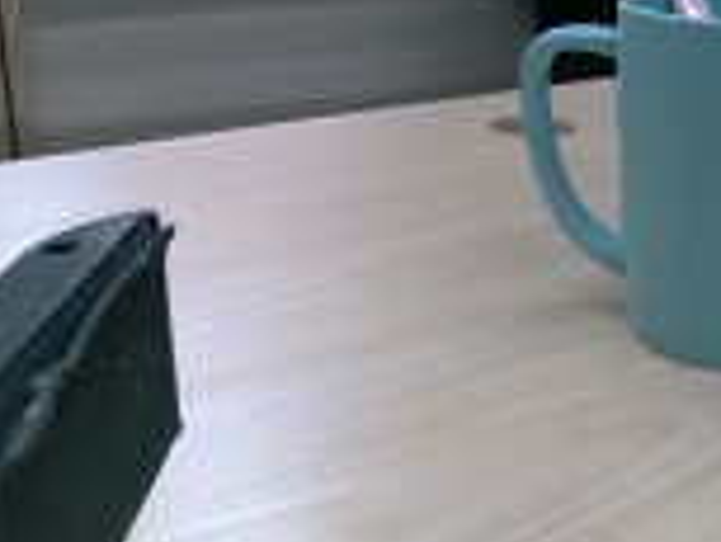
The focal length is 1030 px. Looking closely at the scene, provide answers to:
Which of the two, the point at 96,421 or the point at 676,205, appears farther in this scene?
the point at 676,205

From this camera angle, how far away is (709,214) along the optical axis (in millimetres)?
268

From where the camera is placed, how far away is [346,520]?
23.1cm

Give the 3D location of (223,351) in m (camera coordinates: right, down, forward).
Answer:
(-0.039, 0.023, 0.310)

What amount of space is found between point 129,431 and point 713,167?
209 mm

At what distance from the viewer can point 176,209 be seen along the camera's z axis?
17.23 inches

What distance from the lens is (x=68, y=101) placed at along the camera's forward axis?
4.907ft

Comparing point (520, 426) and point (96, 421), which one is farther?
point (520, 426)

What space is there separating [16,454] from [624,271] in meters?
0.26

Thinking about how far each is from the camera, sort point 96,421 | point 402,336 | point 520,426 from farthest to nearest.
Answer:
point 402,336, point 520,426, point 96,421

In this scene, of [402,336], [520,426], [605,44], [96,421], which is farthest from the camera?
[402,336]

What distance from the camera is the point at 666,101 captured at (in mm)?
264

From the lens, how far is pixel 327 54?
5.534 feet

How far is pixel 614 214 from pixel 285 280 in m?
0.15

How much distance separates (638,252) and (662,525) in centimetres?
9.5

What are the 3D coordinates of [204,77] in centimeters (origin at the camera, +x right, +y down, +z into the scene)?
(-23.5, -29.9, 158.6)

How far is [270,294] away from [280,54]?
4.409ft

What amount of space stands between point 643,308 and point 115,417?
9.42 inches

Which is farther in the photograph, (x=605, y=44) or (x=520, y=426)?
(x=605, y=44)

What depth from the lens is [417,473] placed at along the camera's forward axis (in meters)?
0.25

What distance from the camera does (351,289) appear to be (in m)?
0.35

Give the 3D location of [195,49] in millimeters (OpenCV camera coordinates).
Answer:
(-246, -337, 1562)

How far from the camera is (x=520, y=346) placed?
308 millimetres
